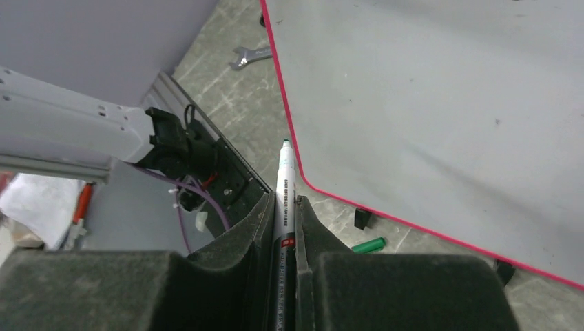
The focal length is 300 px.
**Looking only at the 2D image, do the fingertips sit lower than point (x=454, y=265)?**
no

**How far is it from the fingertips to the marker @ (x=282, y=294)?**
~5.9 cm

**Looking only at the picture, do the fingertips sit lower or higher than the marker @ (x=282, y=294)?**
higher

